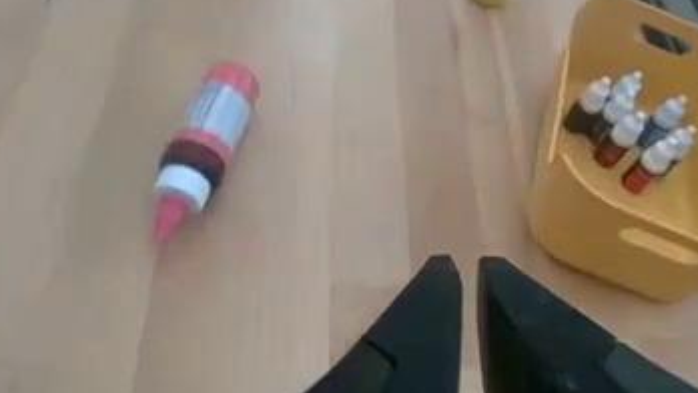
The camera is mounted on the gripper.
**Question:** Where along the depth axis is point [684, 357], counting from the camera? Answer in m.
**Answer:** 0.389

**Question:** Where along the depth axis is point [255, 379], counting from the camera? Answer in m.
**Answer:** 0.324

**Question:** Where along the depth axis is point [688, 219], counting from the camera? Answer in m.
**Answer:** 0.453

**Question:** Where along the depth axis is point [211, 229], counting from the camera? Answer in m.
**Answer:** 0.367

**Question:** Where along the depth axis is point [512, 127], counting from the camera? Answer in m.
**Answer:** 0.473

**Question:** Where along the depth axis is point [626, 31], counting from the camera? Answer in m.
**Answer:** 0.472

